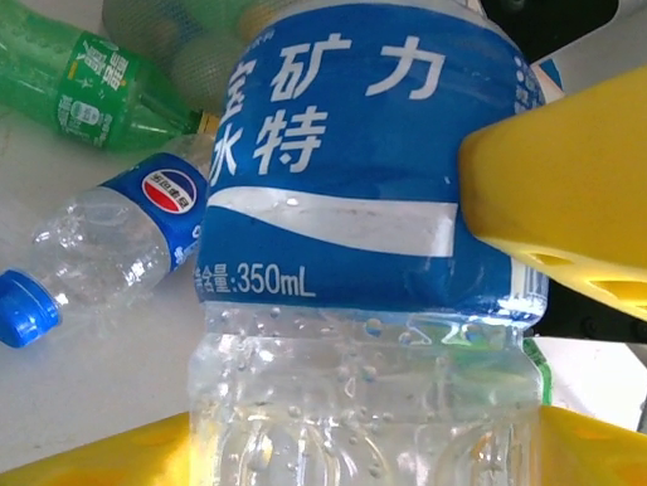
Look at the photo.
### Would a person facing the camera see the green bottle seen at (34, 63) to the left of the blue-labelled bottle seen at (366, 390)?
No

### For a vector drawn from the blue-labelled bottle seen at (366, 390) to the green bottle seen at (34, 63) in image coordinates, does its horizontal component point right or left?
Left

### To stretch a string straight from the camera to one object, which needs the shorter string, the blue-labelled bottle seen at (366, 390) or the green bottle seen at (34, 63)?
The blue-labelled bottle

